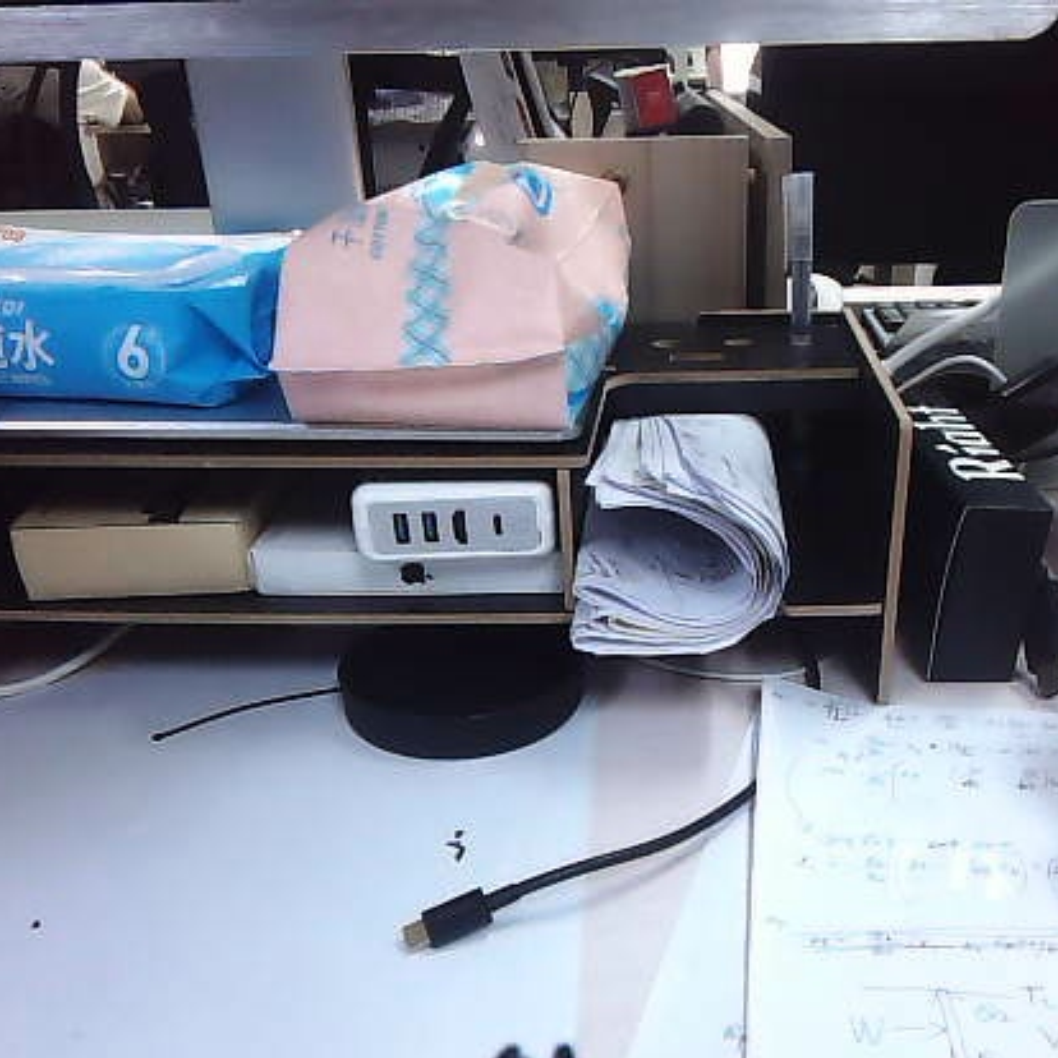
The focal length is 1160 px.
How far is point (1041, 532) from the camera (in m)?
0.47
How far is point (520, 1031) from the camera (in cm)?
32.3
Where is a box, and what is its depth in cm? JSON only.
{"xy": [164, 535], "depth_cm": 46.7}
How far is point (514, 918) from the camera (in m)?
0.36
